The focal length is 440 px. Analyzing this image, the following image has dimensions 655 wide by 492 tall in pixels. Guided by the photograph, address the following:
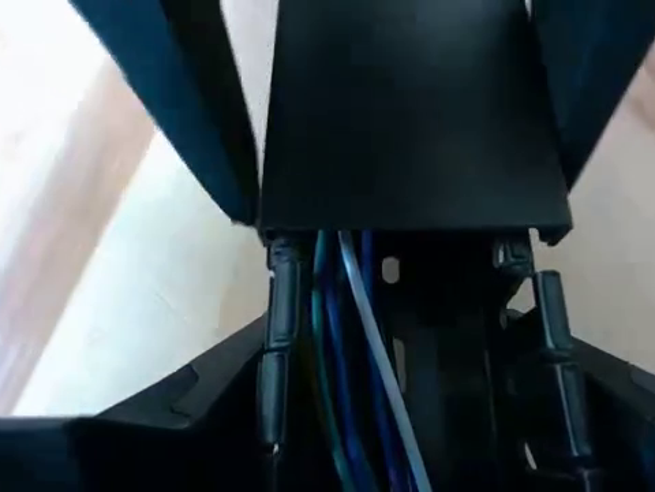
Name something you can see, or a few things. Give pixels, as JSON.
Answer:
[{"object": "cables", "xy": [373, 342]}]

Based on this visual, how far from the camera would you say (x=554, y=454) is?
0.07 metres

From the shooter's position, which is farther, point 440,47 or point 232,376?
point 440,47

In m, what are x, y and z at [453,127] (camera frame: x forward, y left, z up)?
(0.088, -0.026, 0.024)

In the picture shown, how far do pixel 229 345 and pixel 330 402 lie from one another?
2.5cm

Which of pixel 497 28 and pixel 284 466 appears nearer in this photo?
pixel 284 466

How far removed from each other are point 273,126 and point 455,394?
7.0 cm

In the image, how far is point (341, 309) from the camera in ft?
0.32

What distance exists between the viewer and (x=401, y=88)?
0.09m

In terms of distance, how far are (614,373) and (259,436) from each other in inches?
2.28

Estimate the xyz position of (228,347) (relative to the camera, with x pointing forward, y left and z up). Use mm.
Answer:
(82, 18, -19)

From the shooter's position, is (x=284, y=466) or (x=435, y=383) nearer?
(x=284, y=466)

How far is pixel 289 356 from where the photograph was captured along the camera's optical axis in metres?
0.08

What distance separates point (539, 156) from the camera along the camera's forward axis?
8.3 cm

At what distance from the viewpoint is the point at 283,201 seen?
8.3 cm

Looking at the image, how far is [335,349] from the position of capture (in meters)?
0.10

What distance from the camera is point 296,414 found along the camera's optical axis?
0.08 metres
